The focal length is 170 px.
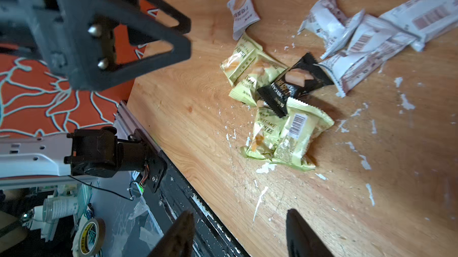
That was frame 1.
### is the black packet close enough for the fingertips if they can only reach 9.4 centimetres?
no

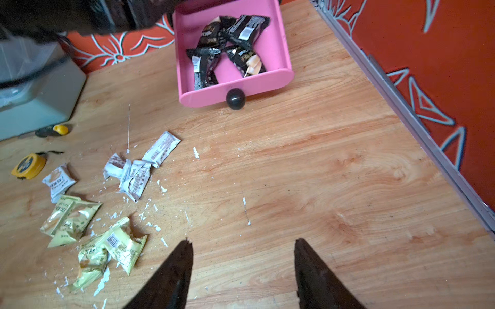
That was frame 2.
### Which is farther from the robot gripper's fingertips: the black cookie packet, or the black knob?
black cookie packet

